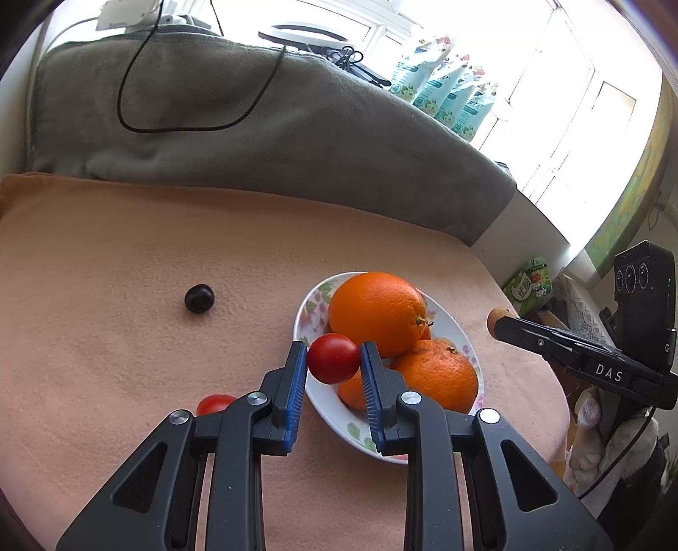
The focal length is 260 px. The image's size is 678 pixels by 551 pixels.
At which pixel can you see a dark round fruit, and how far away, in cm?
[199,298], 17.5 cm

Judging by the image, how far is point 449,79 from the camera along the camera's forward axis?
0.385 metres

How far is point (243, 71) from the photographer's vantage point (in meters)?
0.190

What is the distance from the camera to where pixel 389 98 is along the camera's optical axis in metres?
0.259

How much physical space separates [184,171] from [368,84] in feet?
0.785

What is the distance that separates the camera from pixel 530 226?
0.544 m

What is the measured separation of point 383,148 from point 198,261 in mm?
258

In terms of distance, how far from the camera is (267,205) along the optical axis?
307 millimetres

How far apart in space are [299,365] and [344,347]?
23mm

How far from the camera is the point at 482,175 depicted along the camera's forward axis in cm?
38.0

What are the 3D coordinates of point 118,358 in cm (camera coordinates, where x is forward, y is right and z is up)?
(12.7, -14.8, -5.3)

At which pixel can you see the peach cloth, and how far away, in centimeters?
[127,339], 14.0 centimeters

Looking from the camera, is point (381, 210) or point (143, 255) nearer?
point (143, 255)

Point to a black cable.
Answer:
(119, 105)

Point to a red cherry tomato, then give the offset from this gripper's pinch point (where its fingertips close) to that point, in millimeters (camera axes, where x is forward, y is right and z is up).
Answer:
(333, 358), offset (-18, 0, 1)

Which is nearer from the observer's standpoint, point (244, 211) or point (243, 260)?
point (243, 260)

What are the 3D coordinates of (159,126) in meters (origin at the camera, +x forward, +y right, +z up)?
(0.196, -0.187, 0.166)

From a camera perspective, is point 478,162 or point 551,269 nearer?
point 478,162

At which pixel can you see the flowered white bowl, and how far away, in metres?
[312, 307], 0.199 metres

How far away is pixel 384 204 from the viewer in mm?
382

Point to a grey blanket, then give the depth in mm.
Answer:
(254,127), 234 mm

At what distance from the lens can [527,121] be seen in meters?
1.004

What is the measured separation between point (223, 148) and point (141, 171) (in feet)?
0.344
